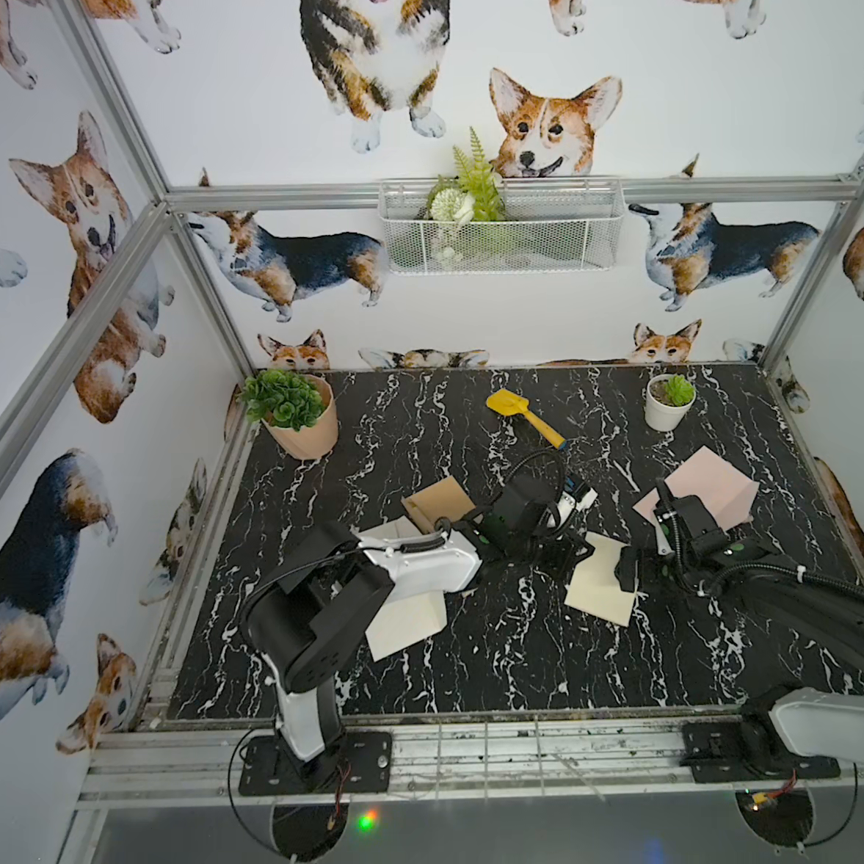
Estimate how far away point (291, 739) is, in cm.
61.5
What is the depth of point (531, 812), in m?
0.752
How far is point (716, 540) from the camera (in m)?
0.706
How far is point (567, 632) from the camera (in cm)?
86.8
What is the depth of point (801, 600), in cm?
55.0
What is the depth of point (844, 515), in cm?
104.5
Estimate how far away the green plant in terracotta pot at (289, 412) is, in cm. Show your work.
Edges: (289, 368), (289, 457)
Real size ≈ 17.3 cm
Size in pixels = 457 - 368 = 89 px
Focal length ≈ 550 px
Distance = focal length · real size / size in pixels = 550 · 17.3 / 89 = 106.9 cm
